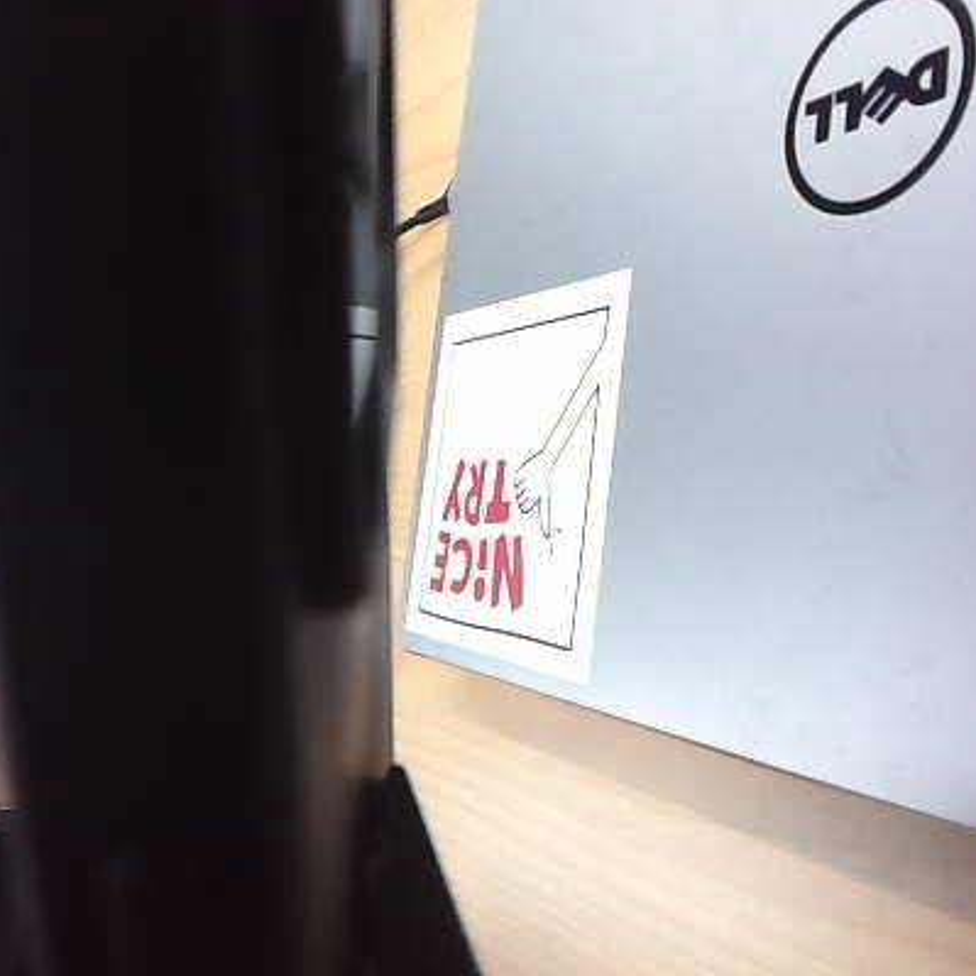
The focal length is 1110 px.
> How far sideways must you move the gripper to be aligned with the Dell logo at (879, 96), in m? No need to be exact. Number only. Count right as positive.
+0.08
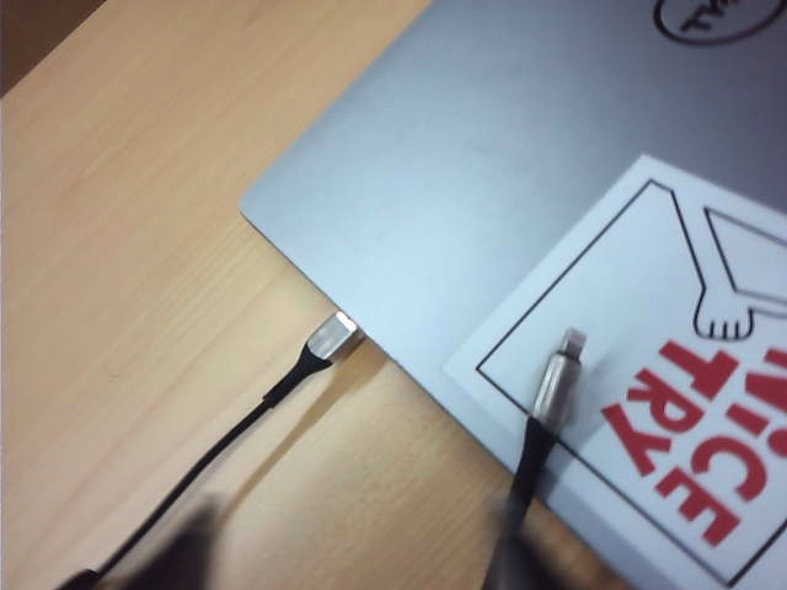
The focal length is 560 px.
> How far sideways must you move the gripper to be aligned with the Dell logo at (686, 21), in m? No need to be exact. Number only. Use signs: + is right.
+0.10
